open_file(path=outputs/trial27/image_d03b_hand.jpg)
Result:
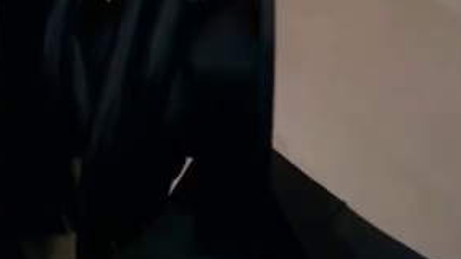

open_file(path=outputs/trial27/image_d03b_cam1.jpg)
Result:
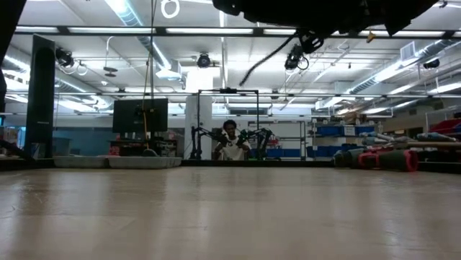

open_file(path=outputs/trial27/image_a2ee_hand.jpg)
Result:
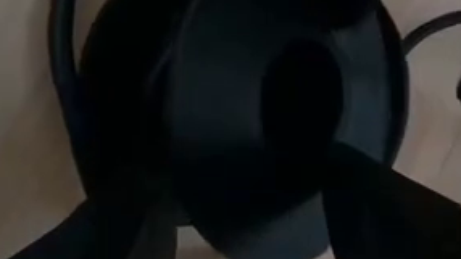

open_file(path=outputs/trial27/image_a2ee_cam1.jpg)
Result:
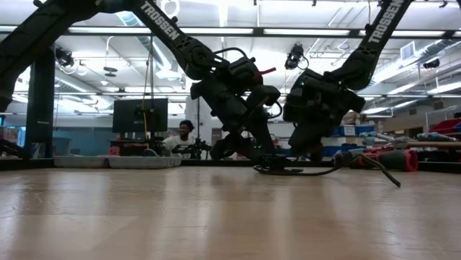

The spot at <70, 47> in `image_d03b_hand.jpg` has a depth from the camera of 3.6 inches.
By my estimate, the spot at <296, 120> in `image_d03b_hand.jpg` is 12.7 inches from the camera.
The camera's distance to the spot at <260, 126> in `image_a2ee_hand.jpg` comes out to 4.1 inches.
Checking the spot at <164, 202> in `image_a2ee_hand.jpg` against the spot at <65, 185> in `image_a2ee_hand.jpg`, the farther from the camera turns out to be the spot at <65, 185> in `image_a2ee_hand.jpg`.
